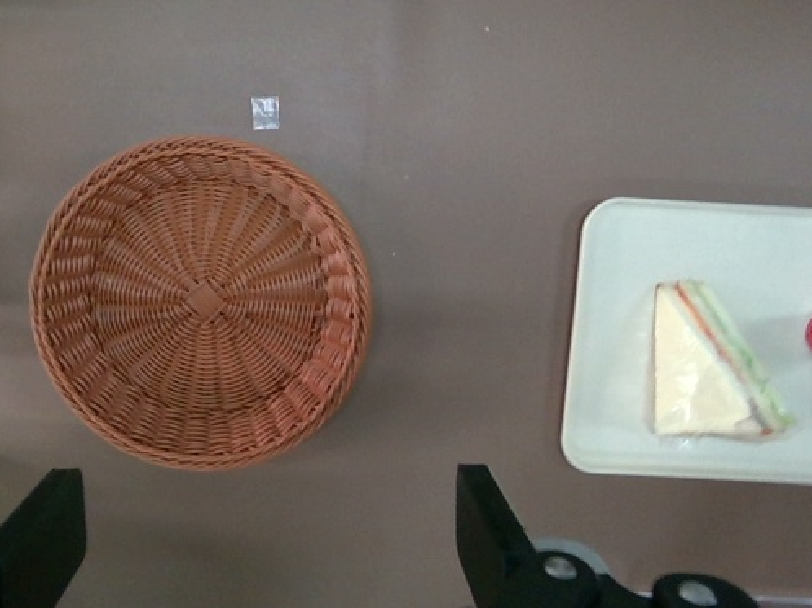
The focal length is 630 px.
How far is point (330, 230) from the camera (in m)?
0.544
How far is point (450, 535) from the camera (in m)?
0.620
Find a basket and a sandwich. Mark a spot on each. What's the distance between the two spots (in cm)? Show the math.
Basket: at (203, 304), depth ~ 58.7 cm
Sandwich: at (714, 362), depth ~ 59.3 cm
Difference in the image plane ~ 48.4 cm
Depth difference = 59.3 - 58.7 = 0.6 cm
Straight-line distance = sqrt(difference in the image plane**2 + depth difference**2) = sqrt(48.4**2 + 0.6**2) = 48.4 cm
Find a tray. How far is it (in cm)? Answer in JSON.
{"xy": [610, 333], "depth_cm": 59.9}
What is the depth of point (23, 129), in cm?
58.6
